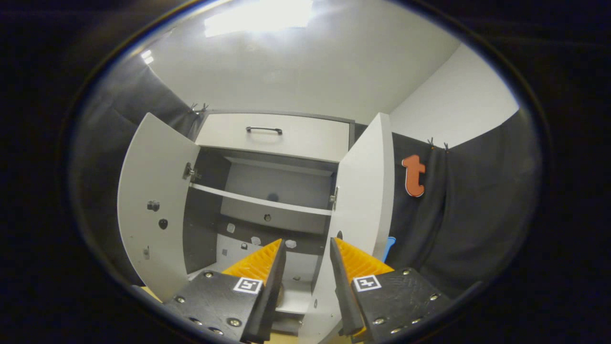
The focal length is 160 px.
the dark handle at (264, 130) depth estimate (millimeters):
438
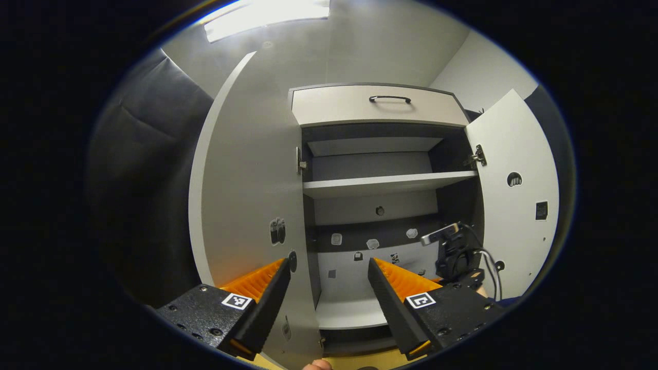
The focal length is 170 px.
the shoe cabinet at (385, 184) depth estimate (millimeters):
352
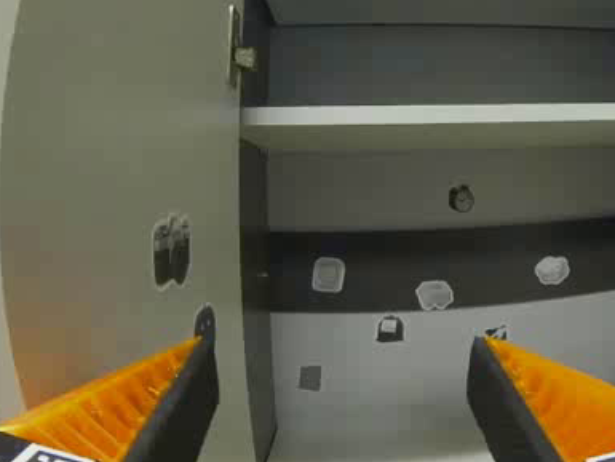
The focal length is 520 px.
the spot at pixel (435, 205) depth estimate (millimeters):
607
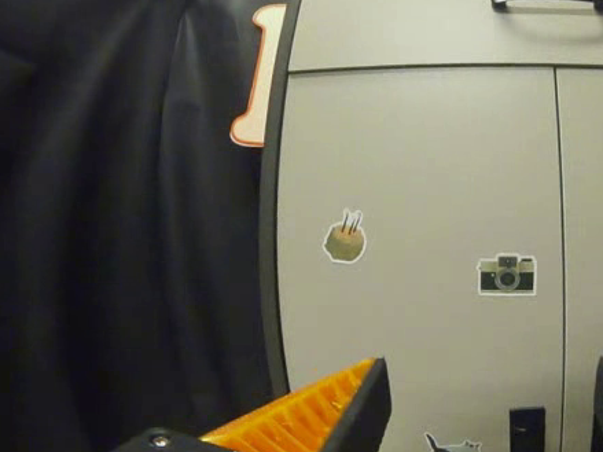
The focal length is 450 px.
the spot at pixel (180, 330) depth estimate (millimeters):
731
